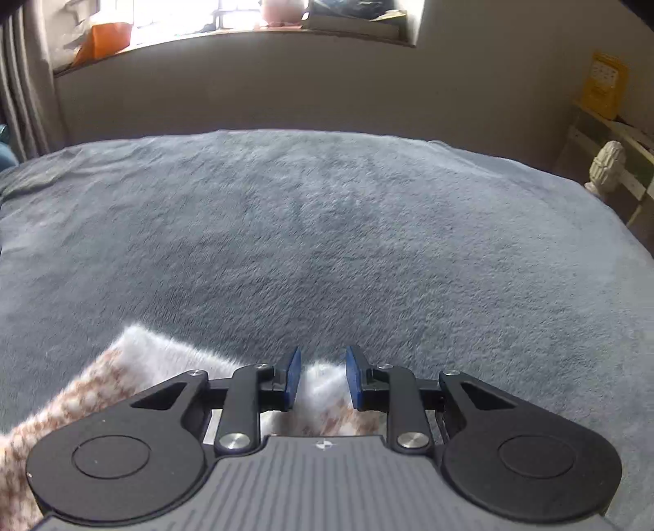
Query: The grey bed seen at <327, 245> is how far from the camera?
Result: I'd estimate 22.2 cm.
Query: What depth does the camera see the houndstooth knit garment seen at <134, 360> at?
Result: Its depth is about 12.7 cm.
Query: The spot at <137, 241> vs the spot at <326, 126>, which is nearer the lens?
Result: I'd say the spot at <137, 241>.
